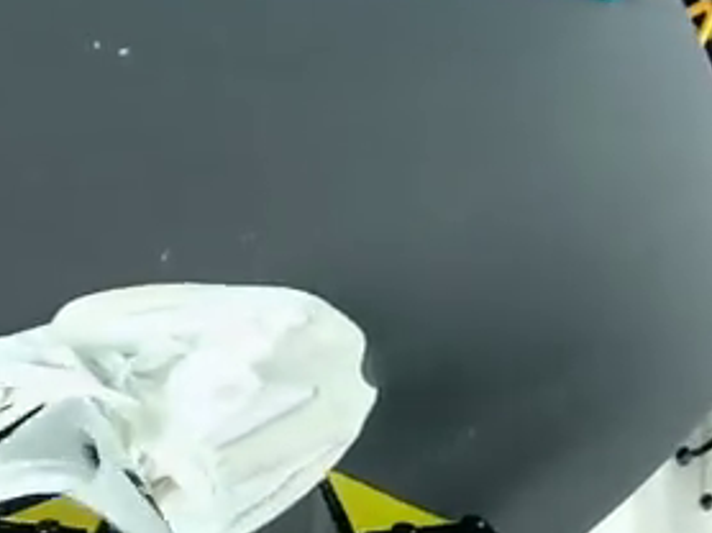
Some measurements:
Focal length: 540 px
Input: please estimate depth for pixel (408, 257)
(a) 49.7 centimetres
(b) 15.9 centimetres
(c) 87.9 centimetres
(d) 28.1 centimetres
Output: d
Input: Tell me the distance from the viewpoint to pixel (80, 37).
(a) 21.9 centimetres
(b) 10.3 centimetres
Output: a
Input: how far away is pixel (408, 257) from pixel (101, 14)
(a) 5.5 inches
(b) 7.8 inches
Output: b
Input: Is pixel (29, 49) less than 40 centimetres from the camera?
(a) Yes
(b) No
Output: a
